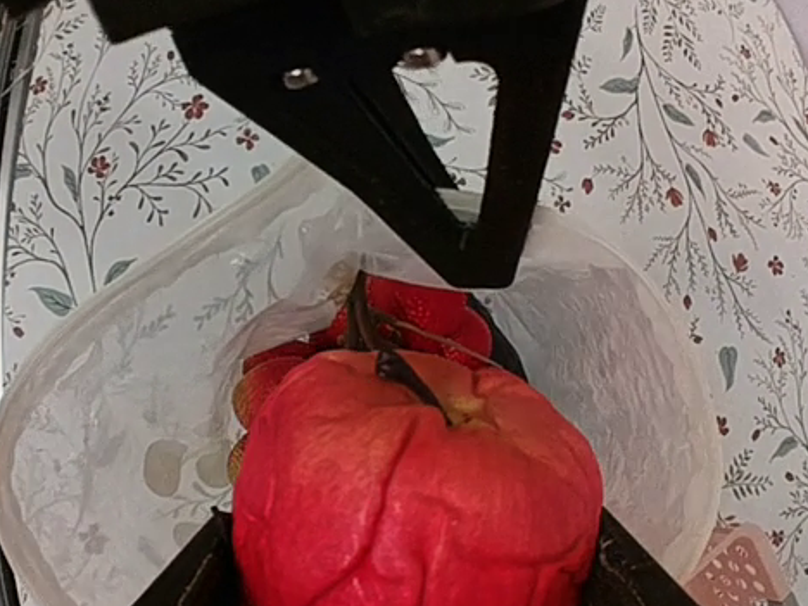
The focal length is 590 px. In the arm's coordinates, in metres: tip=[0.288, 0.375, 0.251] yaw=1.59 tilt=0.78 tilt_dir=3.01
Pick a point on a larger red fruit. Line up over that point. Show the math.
Larger red fruit: pixel (401, 534)
Spot straight below the gripper: (408, 538)
Offset right in the picture ≈ -0.006 m
Offset up in the picture ≈ 0.007 m
Picture right, in the arm's axes = (cos(yaw), sin(yaw)) = (cos(1.59), sin(1.59)) = (-0.019, 1.000)
Picture up, in the arm's axes = (-sin(yaw), cos(yaw)) = (-1.000, -0.019)
Move = offset right × picture right + offset up × picture up = -0.006 × (-0.019, 1.000) + 0.007 × (-1.000, -0.019) = (-0.007, -0.006) m
New position = tip + move = (0.288, 0.375) + (-0.007, -0.006) = (0.281, 0.369) m
Length of the move = √((-0.007)² + (-0.006)²) = 0.009 m
Lined up before moving (within 0.02 m)? 0.009 < 0.02, so yes
